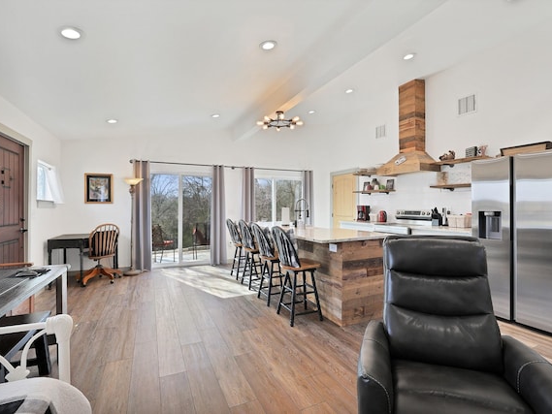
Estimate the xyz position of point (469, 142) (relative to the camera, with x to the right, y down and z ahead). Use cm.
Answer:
(294, -99, 463)

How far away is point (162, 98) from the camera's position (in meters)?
4.10

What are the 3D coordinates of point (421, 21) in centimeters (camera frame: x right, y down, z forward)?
(157, -200, 329)

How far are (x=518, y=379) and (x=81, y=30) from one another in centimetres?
343

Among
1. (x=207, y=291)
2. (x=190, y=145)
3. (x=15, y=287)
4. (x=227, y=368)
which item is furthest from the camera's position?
(x=190, y=145)

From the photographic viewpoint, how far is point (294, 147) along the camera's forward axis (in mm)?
7554

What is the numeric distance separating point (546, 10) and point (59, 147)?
7.33 m

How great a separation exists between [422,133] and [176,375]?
5.08m

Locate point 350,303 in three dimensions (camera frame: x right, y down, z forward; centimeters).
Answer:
(80, 103, 327)

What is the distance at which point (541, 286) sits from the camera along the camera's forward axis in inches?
120

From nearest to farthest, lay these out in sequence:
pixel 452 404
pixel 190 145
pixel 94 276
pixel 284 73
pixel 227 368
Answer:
pixel 452 404
pixel 227 368
pixel 284 73
pixel 94 276
pixel 190 145

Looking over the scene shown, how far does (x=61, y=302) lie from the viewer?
2.54 metres

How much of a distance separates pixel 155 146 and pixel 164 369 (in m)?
4.83

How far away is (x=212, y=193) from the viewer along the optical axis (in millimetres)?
6615

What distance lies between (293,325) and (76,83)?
3372mm

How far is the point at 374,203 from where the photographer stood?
638 cm

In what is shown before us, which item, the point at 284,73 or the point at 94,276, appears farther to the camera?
the point at 94,276

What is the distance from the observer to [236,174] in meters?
6.95

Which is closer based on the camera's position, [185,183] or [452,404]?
[452,404]

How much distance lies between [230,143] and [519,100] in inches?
200

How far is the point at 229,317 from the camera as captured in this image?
11.5 ft

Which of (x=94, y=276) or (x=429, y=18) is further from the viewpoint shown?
(x=94, y=276)

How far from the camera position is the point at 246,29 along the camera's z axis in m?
2.72
